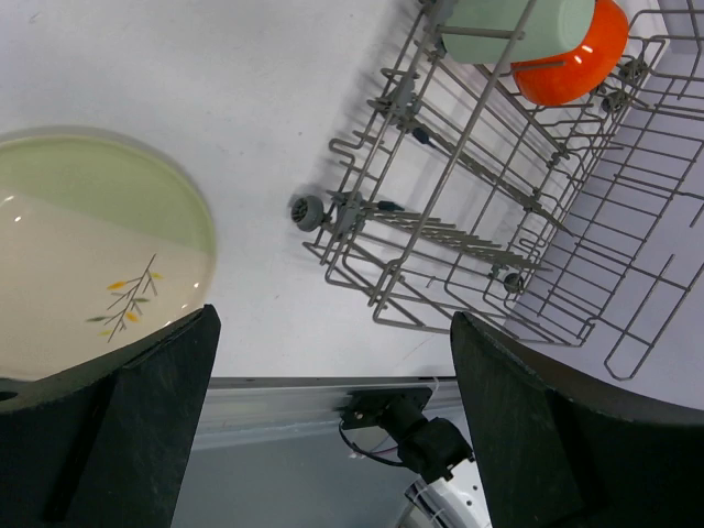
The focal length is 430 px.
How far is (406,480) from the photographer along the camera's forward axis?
924mm

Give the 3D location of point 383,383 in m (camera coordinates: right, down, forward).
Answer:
(0.053, 0.186, 0.689)

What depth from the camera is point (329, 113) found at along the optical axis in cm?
41.0

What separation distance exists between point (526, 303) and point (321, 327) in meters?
0.452

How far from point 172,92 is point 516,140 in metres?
0.438

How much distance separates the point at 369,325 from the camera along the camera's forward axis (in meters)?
0.599

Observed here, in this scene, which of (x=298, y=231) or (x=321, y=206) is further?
(x=298, y=231)

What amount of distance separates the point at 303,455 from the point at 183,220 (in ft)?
1.426

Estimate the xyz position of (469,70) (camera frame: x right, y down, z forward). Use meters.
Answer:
(0.129, -0.214, 0.467)

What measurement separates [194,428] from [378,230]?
1.339 ft

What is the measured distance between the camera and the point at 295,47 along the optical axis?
1.189ft

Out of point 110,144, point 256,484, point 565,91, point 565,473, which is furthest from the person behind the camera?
point 256,484

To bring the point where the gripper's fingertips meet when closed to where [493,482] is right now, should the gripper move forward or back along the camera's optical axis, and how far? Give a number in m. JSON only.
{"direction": "back", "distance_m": 0.044}

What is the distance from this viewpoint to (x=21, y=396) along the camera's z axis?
0.076 m

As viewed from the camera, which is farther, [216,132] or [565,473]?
[216,132]

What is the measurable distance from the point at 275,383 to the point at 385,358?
19.1 cm

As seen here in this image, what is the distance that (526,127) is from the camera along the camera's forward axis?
0.559m

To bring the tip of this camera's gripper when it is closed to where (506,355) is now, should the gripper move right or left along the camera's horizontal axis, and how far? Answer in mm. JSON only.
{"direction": "right", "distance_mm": 42}

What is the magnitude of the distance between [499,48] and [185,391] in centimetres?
37.8

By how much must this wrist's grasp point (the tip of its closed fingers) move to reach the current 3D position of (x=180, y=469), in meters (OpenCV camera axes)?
(-0.041, 0.038, -0.032)

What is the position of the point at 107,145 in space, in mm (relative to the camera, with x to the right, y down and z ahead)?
(-176, -88, 308)

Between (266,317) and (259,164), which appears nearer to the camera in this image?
(259,164)

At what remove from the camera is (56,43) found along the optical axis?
0.894ft

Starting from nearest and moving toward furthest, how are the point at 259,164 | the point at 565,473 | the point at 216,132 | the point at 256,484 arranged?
the point at 565,473 < the point at 216,132 < the point at 259,164 < the point at 256,484

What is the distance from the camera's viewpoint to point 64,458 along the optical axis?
0.070 meters

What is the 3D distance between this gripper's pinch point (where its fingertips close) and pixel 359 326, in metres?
0.442

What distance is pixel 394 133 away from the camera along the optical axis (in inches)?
18.30
